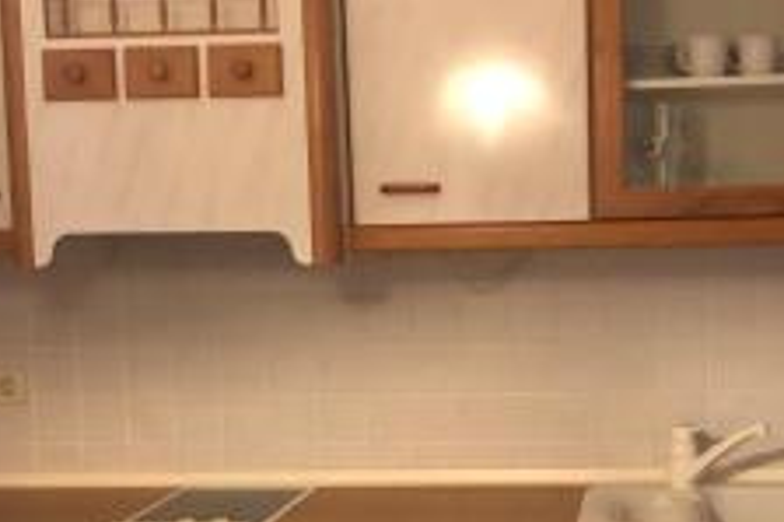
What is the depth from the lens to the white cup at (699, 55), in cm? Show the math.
Opposite edges: (675, 54), (730, 54)
True size across the view ≈ 9.7 cm
Apparent size = 730 − 675 = 55 px
Focal length ≈ 1410 px
Distance from the camera = focal length × true size ÷ apparent size = 1410 × 9.7 ÷ 55 = 248.7 cm
